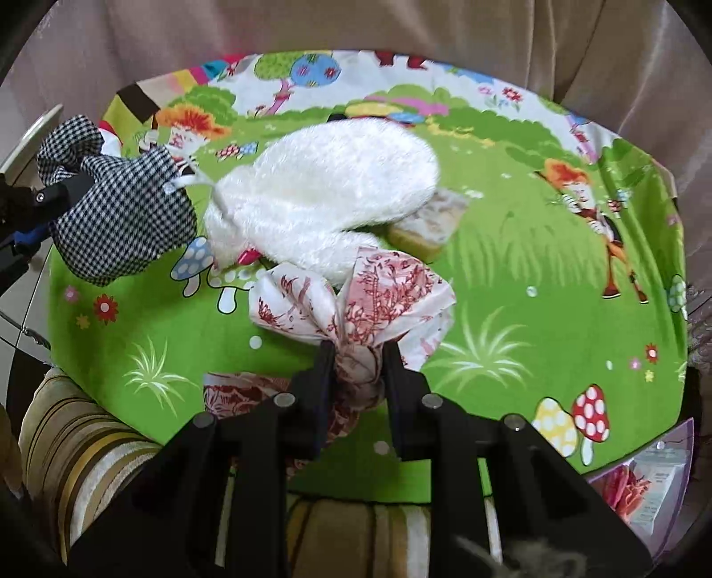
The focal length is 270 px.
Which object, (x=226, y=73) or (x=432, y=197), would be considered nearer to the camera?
(x=432, y=197)

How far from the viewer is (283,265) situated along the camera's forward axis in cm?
14.9

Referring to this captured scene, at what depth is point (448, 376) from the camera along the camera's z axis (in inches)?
6.89

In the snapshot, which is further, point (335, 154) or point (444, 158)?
point (444, 158)

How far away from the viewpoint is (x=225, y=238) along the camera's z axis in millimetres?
194

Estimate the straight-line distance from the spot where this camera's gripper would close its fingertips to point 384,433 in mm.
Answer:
71

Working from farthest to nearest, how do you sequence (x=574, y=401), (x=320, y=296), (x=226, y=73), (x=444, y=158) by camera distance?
(x=226, y=73)
(x=444, y=158)
(x=574, y=401)
(x=320, y=296)

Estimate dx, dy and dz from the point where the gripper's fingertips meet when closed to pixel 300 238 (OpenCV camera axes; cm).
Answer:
(-4.6, -6.5, 7.2)

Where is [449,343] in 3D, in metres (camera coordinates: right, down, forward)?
(0.065, 0.049, 0.187)

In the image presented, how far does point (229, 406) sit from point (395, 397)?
0.263ft

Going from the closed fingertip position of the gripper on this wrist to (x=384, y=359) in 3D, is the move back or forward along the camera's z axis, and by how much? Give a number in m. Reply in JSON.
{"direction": "back", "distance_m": 0.024}

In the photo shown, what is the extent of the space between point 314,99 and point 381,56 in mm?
168

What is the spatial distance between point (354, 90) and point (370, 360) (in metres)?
0.491

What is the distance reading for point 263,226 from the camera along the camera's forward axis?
201mm

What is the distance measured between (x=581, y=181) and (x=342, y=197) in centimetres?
40.0

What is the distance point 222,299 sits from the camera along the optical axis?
0.200 metres

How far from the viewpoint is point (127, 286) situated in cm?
20.1

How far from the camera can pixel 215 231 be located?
19.5 centimetres

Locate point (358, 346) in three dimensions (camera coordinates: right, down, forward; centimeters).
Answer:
(-0.1, 2.8, 10.9)

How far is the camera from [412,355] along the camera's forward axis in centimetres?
12.1

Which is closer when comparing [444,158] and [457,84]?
[444,158]

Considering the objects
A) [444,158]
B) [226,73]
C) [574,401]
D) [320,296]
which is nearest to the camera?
[320,296]

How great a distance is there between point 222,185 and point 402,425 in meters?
0.234

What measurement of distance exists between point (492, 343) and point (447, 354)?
39mm

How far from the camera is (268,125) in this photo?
351 millimetres

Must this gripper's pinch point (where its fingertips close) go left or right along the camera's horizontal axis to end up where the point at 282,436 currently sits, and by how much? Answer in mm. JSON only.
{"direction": "left", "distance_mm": 23}

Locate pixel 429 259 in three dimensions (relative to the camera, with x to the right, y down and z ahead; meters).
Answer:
(0.056, -0.014, 0.218)
